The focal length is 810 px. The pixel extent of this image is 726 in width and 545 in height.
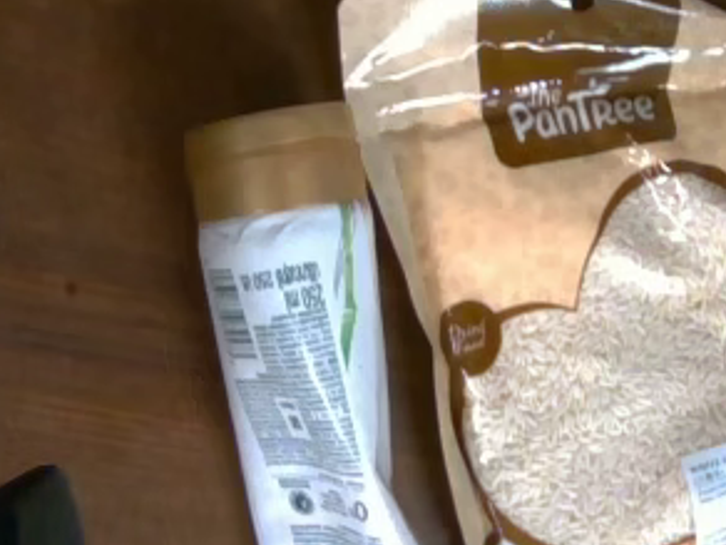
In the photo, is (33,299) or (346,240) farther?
(33,299)

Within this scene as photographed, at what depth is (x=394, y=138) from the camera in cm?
25.7

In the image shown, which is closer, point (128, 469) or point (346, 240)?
point (346, 240)

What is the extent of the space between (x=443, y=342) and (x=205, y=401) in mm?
76

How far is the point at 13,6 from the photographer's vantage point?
248 millimetres

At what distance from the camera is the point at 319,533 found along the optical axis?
238 mm

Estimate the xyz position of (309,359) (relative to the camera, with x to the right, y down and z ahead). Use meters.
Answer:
(-0.013, 0.023, 0.218)

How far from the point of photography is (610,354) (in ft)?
0.874

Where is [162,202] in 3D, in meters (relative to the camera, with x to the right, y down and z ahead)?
(-0.060, -0.022, 0.258)

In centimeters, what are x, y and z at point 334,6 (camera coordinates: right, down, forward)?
(-0.9, -8.7, 26.3)

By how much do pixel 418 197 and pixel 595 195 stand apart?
61 mm

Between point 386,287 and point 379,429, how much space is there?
5.7 centimetres

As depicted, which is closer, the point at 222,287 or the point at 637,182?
the point at 222,287

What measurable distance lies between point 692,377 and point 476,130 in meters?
0.113

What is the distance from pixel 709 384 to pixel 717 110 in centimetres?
9.7

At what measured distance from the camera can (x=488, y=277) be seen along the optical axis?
26.0cm

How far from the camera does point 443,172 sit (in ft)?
0.845

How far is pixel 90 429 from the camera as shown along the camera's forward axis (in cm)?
25.9

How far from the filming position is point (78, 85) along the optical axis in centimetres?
25.2

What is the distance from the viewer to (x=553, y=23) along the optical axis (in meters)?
0.253

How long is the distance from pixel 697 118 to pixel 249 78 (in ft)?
0.502
